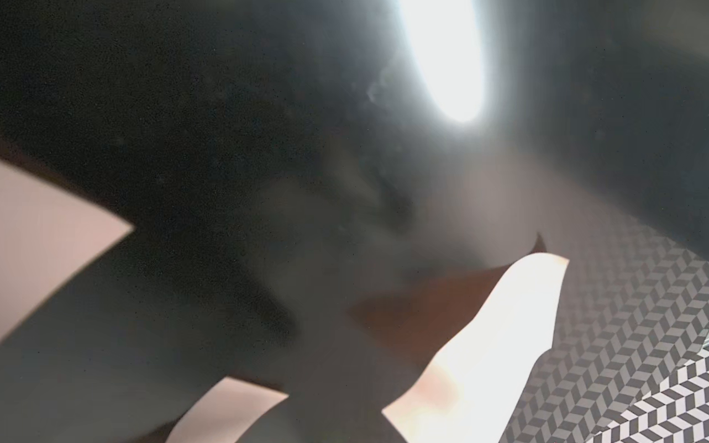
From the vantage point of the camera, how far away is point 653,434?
24.48 inches

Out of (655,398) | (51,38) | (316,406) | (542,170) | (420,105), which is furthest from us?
(655,398)

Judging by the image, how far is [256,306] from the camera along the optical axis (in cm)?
9.3

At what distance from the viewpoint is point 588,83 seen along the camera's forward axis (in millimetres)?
87

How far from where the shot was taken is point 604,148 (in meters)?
0.103

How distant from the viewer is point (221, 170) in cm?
7.2

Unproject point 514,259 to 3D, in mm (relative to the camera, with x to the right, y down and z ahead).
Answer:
(55, 12, 120)

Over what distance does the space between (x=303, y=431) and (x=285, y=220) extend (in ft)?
0.278

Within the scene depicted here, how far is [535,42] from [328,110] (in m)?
0.047

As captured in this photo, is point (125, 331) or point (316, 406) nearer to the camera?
point (125, 331)

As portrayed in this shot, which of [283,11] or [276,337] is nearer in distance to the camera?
[283,11]

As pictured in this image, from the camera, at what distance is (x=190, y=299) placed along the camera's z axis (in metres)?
0.085

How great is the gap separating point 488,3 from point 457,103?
0.060ft

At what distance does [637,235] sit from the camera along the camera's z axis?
140 mm

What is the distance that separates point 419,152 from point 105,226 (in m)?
0.060

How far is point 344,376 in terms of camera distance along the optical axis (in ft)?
0.401

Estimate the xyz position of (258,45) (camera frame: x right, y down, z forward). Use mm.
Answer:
(-14, -26, 62)

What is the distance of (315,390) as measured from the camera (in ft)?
0.397

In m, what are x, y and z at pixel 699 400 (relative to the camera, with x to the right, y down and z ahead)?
(0.663, 0.324, 0.608)

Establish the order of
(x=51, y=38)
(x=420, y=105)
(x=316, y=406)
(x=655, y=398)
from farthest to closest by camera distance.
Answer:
1. (x=655, y=398)
2. (x=316, y=406)
3. (x=420, y=105)
4. (x=51, y=38)

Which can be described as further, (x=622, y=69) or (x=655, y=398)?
(x=655, y=398)

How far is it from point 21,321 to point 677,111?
0.171m

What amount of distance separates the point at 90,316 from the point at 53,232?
19 mm
